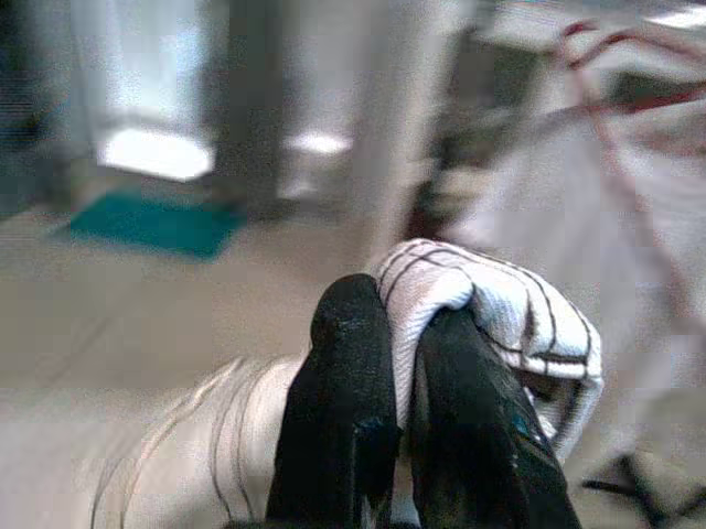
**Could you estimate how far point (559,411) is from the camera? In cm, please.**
around 9.0cm

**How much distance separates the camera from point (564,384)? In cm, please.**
around 8.8cm

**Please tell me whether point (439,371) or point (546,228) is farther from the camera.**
point (546,228)

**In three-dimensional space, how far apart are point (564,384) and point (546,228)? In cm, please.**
around 57.5cm

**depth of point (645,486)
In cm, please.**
around 85.9cm

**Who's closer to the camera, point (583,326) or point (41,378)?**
point (583,326)

